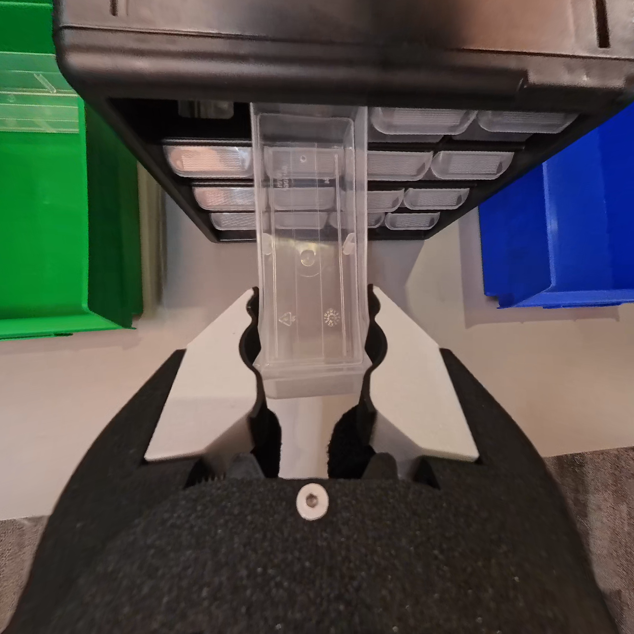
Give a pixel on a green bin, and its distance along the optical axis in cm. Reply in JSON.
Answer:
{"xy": [51, 223], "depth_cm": 29.4}

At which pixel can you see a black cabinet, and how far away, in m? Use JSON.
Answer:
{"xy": [308, 61], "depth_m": 0.111}

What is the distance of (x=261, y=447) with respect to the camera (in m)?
0.299

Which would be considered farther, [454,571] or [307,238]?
[307,238]

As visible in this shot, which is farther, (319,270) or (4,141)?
(4,141)

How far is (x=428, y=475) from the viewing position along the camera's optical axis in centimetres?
6.1

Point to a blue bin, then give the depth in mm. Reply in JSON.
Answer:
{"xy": [562, 233], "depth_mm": 357}

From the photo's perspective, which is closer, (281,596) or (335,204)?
(281,596)

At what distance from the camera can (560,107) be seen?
0.429 ft

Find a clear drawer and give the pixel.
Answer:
[308, 274]

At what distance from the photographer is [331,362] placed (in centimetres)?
14.6

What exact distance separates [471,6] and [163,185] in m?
0.193

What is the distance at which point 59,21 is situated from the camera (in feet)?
0.330

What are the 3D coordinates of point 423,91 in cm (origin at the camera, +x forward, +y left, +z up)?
(12.1, -4.8, 10.2)

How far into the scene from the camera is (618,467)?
105.6 cm

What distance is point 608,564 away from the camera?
40.49 inches

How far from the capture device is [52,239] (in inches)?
11.54

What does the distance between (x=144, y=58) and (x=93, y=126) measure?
0.173 meters

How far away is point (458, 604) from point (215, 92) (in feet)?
0.564

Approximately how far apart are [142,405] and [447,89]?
17.3cm

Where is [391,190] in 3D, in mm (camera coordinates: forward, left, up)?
(222, -62, 106)
